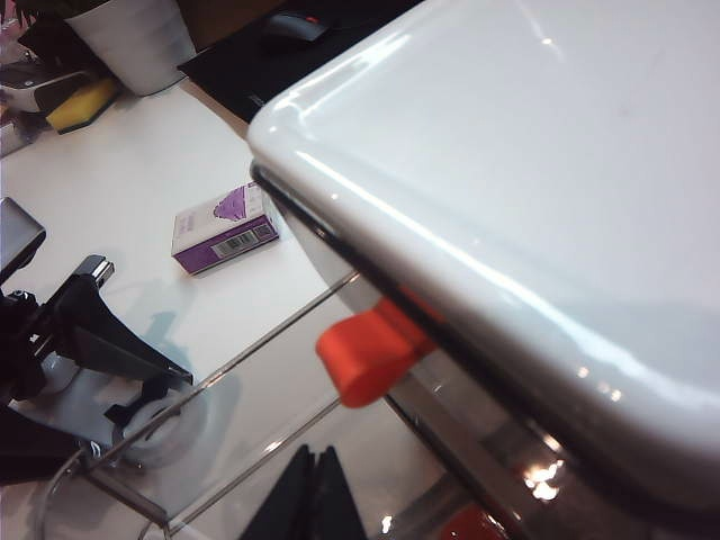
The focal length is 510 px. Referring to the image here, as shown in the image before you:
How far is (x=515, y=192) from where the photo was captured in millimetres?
78

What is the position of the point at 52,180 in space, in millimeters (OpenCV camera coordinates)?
(-409, -114, 669)

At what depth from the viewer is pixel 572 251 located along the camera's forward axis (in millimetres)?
66

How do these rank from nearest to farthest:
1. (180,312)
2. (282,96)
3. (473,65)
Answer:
(473,65) < (282,96) < (180,312)

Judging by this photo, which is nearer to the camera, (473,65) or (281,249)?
(473,65)

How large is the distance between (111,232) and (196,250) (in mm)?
177

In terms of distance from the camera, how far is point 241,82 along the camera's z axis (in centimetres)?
59.9

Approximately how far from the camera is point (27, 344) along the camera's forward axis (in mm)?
277

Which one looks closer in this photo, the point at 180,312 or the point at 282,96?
the point at 282,96

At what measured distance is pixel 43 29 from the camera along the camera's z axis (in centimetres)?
84.8

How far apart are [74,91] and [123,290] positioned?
63.3 cm

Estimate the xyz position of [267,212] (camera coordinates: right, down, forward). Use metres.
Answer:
(-0.072, -0.041, 0.372)

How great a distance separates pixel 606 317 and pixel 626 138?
0.113 feet

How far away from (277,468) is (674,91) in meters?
0.225

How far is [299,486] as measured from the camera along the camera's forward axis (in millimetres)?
85

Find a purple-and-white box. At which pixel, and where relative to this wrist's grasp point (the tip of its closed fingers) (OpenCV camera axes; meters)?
(226, 231), offset (-0.091, -0.064, 0.271)

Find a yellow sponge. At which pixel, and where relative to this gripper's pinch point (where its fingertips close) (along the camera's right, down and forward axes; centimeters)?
(73, 104), offset (-46.0, -30.0, 72.7)

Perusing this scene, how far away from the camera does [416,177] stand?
0.298ft

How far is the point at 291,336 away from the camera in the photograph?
12.03 inches

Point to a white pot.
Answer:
[136, 38]
